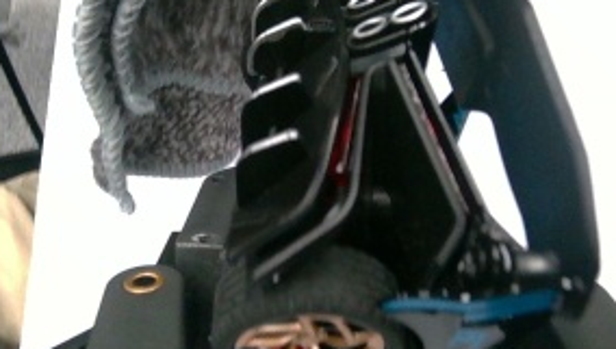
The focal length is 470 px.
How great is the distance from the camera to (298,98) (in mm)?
67

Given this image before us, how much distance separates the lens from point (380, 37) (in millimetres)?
66

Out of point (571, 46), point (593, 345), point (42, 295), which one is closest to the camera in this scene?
point (593, 345)

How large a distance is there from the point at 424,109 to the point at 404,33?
0.036 feet

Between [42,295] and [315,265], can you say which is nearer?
[315,265]

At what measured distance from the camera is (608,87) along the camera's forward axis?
249 mm

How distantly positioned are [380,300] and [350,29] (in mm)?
38

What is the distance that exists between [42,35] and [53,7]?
0.107 m

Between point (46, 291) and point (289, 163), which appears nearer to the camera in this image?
point (289, 163)

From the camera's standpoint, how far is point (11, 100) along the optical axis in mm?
1062

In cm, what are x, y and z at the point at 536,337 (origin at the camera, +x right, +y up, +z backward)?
(3.1, -2.2, -6.6)

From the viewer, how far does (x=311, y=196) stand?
64 mm

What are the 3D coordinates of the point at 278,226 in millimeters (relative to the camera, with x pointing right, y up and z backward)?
(-4, -7, -65)

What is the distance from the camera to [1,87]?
1082 mm

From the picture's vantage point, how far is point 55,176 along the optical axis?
0.682 feet

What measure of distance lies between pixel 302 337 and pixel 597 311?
0.132 ft

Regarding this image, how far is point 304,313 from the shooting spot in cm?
6.3
